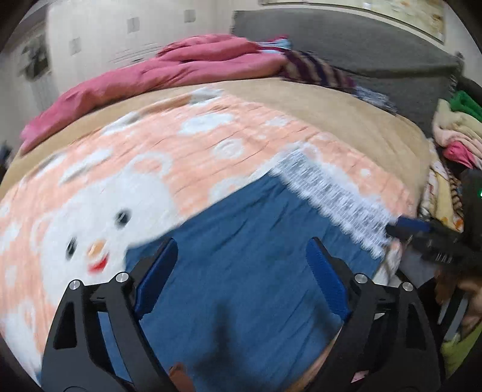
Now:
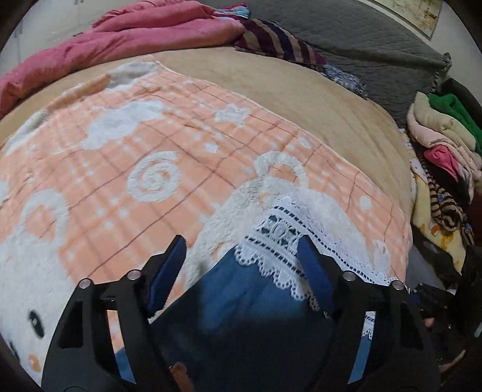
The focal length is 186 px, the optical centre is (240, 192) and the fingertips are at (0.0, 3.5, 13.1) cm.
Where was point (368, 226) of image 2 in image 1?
[366, 185]
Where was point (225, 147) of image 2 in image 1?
[270, 137]
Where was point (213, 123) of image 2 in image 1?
[264, 126]
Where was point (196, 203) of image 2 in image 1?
[253, 160]
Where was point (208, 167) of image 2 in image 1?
[260, 145]
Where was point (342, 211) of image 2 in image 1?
[343, 173]
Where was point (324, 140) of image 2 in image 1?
[340, 138]
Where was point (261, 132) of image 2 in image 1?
[294, 131]
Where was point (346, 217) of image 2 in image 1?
[346, 176]
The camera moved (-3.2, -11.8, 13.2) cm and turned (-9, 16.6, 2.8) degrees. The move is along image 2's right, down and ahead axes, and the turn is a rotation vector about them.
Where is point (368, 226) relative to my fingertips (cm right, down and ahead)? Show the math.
Match in image 1: (366, 185)
Lens distortion: too large to triangulate
Depth ≈ 20.0 cm
Right of the camera ≈ 16.9 cm
Down from the camera ≈ 4.5 cm
Offset = (right, down, depth) - fingertips = (16.9, 4.5, 20.0) - (0.0, 3.5, 13.1) = (16.9, 1.0, 6.9) cm
Would the fingertips close on that exact spot? no
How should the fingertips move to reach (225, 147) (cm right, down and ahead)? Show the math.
Match in image 1: (270, 137)
Lens distortion: small
Corrected for the turn = (270, 137) rotated by (9, -16.6, -2.8) degrees = (212, 103)
Disparity in y = 103 - 147 = -44 px
Pixels from centre = 103 - 192 = -89 px
Depth = (focal length * move down - pixels from centre * move ahead) / disparity = (186 * (-11.8) - (-89) * 13.2) / (-44) = (-2194.8 - (-1174.8)) / (-44) = -1020 / (-44) = 23.2 cm
Right of the camera = (x - centre x) * depth / focal length = (225 - 240) * 23.2 / 186 = -1.9 cm
Down from the camera = (y - centre y) * depth / focal length = (147 - 192) * 23.2 / 186 = -5.6 cm
Offset = (right, down, depth) - fingertips = (-1.9, -5.6, 23.2) - (0.0, 3.5, 13.1) = (-1.9, -9.1, 10.1) cm
Would the fingertips close on that exact spot? no
